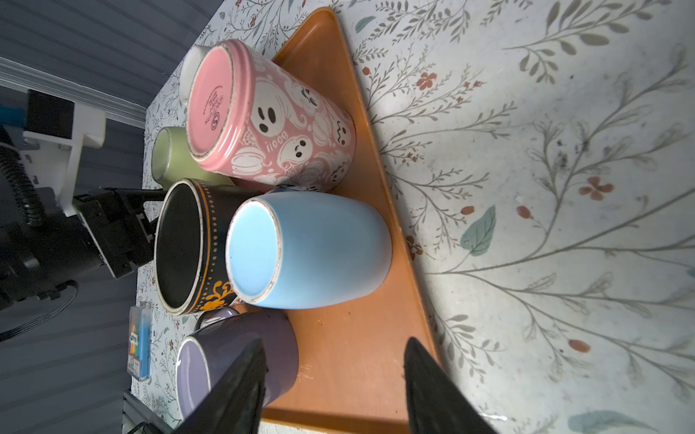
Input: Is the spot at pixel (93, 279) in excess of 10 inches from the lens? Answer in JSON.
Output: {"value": true}
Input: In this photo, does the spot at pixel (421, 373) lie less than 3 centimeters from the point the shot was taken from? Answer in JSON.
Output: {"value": false}
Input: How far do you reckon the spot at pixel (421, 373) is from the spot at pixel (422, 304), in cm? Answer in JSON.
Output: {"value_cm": 10.2}
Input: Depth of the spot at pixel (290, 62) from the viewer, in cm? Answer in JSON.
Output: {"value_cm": 30.3}
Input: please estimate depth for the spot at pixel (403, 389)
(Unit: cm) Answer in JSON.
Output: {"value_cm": 18.4}
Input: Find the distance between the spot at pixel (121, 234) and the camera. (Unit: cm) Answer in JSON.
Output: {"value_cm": 21.8}
